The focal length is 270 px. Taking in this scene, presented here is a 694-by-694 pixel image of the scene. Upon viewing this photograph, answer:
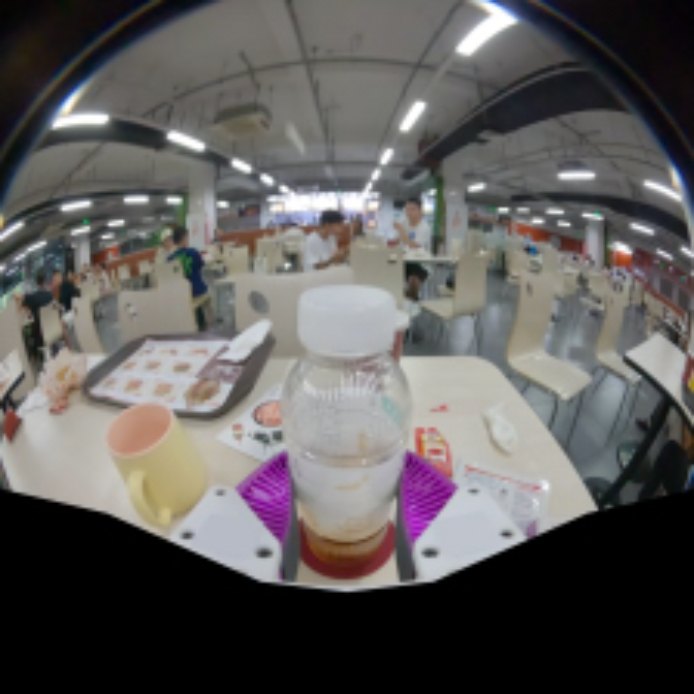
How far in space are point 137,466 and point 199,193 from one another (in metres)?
7.876

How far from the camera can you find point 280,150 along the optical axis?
202.75 inches

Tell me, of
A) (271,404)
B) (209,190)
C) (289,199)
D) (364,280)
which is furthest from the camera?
(289,199)

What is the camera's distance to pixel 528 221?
5.961 m

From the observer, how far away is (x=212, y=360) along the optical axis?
48.8 centimetres

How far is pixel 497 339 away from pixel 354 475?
302.8 centimetres

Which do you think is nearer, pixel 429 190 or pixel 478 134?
pixel 478 134

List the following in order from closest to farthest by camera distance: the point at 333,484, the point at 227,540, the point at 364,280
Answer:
the point at 227,540 < the point at 333,484 < the point at 364,280

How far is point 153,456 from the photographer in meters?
0.174

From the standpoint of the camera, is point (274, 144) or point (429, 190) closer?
point (274, 144)

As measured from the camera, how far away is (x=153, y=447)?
0.577 feet

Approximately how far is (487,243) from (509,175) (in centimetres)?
241.8

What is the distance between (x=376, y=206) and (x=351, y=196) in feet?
2.550

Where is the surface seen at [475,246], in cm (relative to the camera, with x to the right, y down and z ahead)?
(293.3, -228.6, 541.6)

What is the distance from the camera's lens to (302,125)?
4.098 m

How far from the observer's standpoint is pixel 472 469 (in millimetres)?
260

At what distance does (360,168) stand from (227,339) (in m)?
8.049

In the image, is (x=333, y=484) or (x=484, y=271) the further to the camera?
(x=484, y=271)

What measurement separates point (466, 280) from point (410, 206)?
1454 millimetres

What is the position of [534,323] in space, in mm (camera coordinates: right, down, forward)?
(971, -116, 1159)

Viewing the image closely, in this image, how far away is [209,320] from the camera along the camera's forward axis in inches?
112.61

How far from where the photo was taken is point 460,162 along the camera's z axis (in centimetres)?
522.3

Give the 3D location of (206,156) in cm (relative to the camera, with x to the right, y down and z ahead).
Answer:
(-293.1, -393.1, 394.4)
